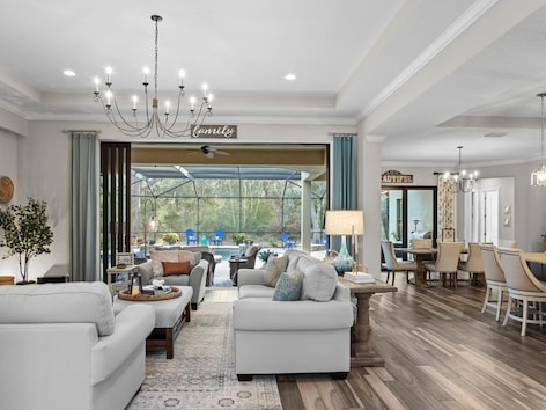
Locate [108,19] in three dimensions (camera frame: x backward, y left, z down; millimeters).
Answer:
(-3734, 1434, -1610)

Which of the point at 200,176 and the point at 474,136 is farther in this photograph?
the point at 200,176

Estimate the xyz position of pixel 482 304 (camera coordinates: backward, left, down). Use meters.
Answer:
(-6.62, -3.22, 1.53)

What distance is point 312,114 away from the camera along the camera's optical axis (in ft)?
20.9

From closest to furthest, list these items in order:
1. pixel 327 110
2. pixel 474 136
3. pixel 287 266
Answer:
pixel 287 266
pixel 327 110
pixel 474 136

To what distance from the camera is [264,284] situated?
5135 millimetres

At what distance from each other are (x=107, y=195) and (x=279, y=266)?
3.24 m

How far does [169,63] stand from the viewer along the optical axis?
4755mm

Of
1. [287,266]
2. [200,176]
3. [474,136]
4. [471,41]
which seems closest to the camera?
[471,41]

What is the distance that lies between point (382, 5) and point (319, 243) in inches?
405

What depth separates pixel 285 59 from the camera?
4688 millimetres

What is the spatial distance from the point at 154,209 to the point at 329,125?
760 centimetres

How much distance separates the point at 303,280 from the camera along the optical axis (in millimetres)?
3584

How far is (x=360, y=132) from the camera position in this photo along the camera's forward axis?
21.6 ft

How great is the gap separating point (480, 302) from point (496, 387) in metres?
3.73

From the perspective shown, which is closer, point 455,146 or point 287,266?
point 287,266

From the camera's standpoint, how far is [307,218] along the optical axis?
11.6m

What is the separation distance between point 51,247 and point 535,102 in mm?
6993

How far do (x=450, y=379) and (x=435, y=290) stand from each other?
15.4 ft

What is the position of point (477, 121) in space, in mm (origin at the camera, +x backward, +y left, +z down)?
(-6604, -3080, -1260)

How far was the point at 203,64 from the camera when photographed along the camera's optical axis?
479 cm

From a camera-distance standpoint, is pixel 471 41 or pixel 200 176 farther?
pixel 200 176

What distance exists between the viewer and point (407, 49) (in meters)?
3.96
